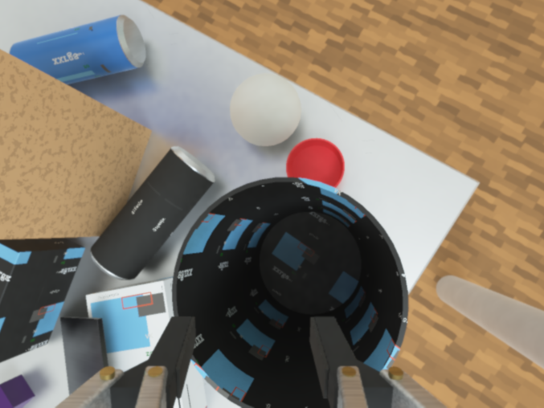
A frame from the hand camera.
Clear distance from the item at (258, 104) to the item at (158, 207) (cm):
4.6
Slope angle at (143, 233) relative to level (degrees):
32
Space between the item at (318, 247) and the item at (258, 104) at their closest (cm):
6.2
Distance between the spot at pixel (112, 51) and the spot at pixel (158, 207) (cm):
16.8
